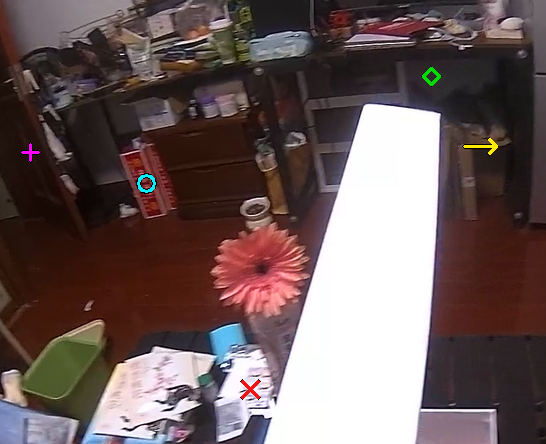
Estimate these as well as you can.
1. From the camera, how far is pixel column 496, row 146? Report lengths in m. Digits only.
1.71
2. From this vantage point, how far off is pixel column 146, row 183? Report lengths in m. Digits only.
2.37
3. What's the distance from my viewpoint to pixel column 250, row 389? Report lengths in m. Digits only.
0.65
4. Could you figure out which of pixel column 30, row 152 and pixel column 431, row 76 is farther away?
pixel column 30, row 152
